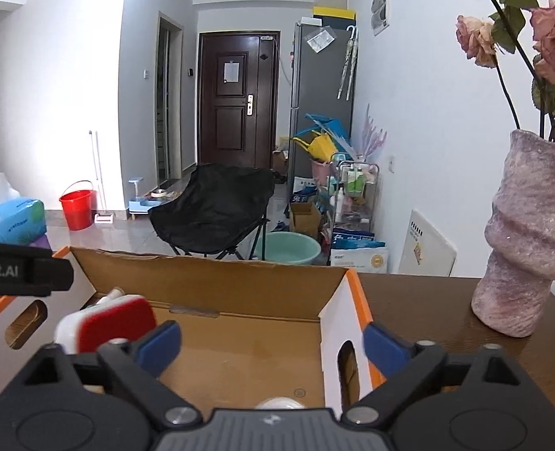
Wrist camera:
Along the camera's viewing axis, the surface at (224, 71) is 415.3 centimetres out.
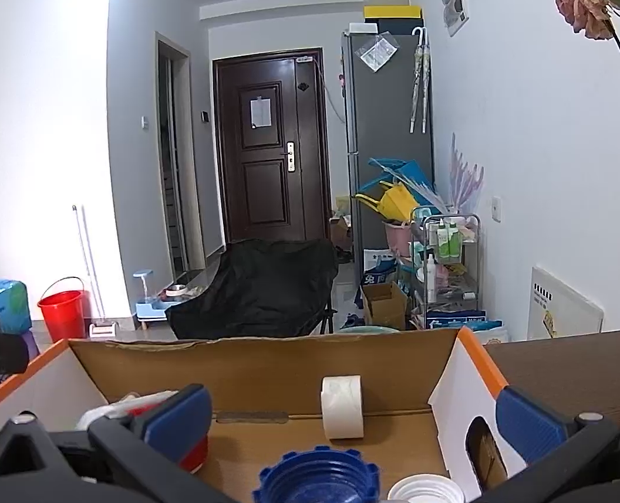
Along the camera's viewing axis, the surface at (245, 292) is 167.1 centimetres out.
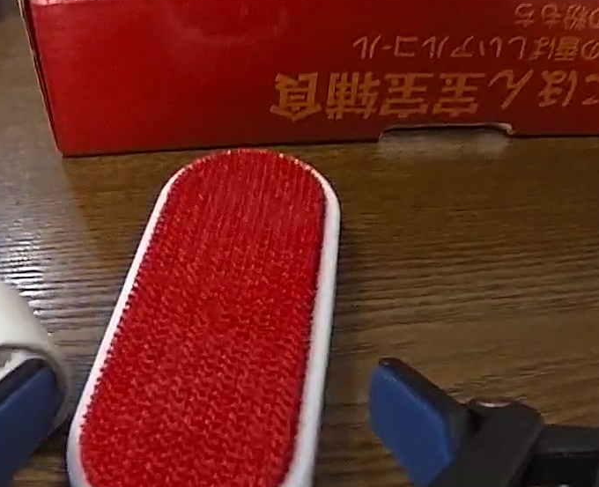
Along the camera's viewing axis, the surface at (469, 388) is 18.4 centimetres out.
